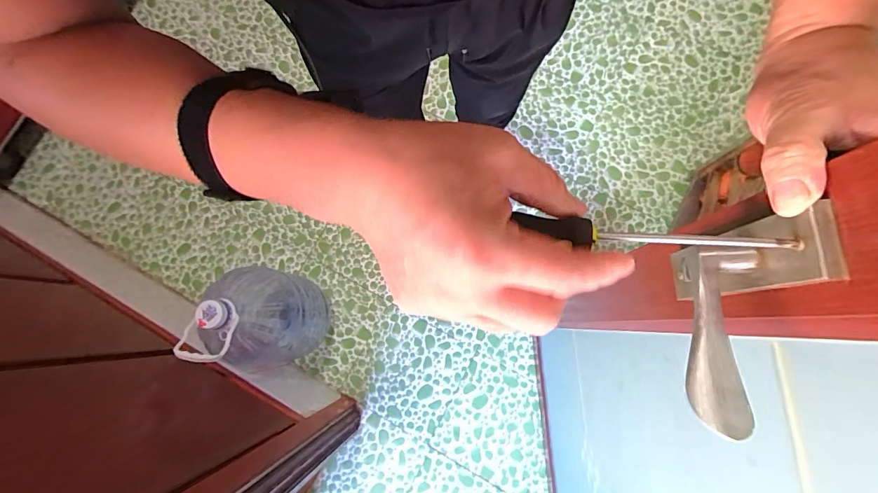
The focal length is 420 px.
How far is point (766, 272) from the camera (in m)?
0.204
